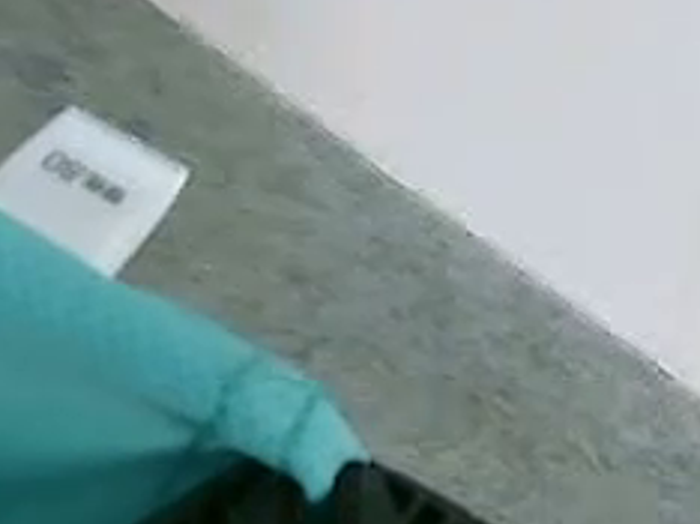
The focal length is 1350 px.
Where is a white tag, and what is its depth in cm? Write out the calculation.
Position in the image: (79, 184)
Endpoints: (21, 144), (156, 227)
Apparent size = √((156 − 21)² + (227 − 144)²) = 158 px
True size ≈ 5.0 cm
Distance from the camera = focal length × true size / apparent size = 1350 × 5.0 / 158 = 42.7 cm
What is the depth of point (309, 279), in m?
0.453
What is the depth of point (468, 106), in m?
0.483
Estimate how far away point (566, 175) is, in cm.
48.0
